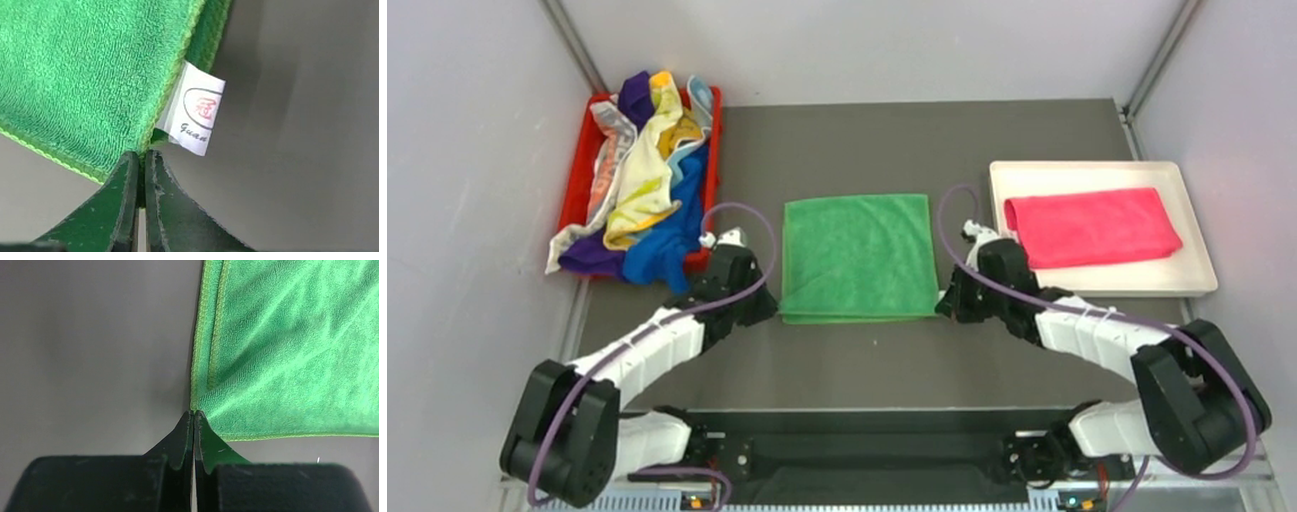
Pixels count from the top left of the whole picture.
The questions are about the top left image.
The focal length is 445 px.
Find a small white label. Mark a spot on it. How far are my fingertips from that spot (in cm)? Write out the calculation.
Where the fingertips would meet: at (143, 161), depth ≈ 14.9 cm
Small white label: at (200, 109), depth ≈ 14.7 cm
Ahead = object depth - fingertip depth = 14.7 - 14.9 = -0.2 cm
Right of the fingertips ≈ 1.9 cm
Down from the fingertips ≈ -1.7 cm
Straight-line distance = √(ahead² + right² + down²) = √((-0.2)² + 1.9² + (-1.7)²) = 2.6 cm
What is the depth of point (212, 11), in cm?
15.0
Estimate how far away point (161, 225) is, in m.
0.085
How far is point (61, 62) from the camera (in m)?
0.174
